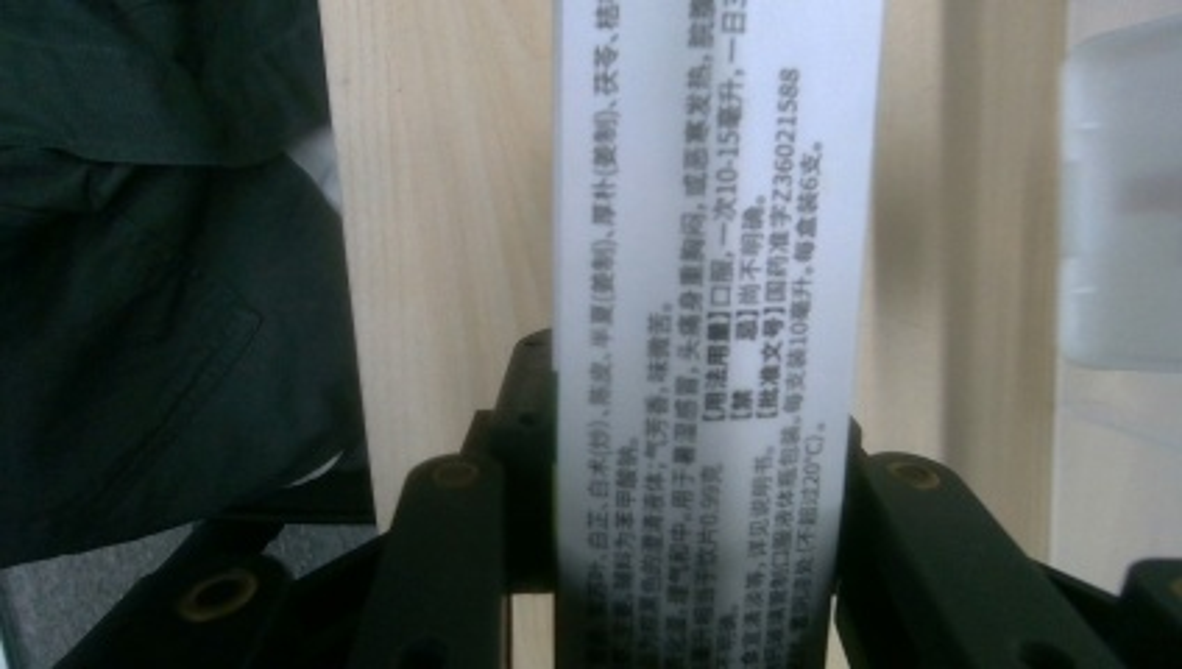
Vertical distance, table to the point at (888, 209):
0.000 m
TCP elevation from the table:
0.072 m
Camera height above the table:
0.183 m
